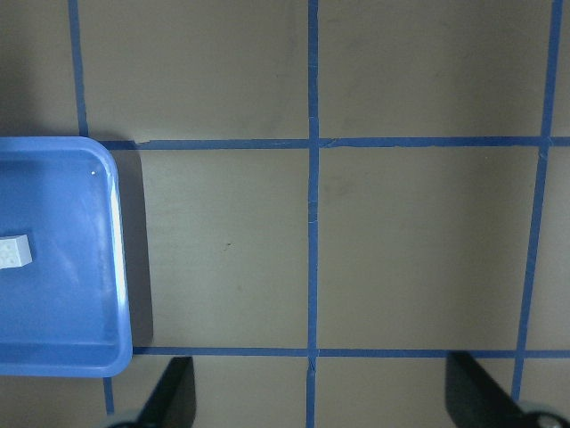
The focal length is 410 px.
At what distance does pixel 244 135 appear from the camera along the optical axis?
43.6 cm

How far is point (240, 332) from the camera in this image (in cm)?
48.1

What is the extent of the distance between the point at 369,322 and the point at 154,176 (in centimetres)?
29.0

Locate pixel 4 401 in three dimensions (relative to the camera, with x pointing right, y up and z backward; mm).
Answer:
(-351, -234, -511)

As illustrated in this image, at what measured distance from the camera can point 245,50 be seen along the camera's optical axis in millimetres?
420

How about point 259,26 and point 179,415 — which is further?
point 259,26

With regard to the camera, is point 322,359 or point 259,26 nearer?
point 259,26

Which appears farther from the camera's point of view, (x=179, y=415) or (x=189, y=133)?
(x=189, y=133)

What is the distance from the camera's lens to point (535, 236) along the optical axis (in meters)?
0.45

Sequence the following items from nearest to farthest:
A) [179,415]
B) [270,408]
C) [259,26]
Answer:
[179,415], [259,26], [270,408]

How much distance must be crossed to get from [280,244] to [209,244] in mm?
79

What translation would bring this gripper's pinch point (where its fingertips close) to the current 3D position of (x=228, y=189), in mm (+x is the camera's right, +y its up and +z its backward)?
(-75, 84, -288)

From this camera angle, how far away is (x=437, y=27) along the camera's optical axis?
409 millimetres

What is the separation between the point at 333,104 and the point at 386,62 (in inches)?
2.63

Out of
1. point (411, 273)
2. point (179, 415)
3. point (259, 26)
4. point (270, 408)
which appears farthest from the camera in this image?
point (270, 408)

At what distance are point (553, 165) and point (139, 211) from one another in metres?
0.45

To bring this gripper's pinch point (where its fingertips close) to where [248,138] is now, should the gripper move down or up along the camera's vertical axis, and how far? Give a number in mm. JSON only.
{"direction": "up", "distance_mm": 137}

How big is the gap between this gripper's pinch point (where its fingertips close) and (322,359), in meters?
0.34

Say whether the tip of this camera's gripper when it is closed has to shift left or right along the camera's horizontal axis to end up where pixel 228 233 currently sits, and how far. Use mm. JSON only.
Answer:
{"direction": "left", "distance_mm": 76}

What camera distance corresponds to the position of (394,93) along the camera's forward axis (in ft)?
1.39

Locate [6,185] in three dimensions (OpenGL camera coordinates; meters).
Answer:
(-0.309, 0.031, -0.455)

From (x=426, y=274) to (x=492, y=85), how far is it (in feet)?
0.68

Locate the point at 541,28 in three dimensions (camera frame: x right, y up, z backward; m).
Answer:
(0.251, 0.183, -0.406)

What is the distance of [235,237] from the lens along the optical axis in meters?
0.46

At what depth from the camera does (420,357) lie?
1.572 ft

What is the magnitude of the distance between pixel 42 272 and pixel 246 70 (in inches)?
12.75

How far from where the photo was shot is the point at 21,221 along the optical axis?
18.22 inches
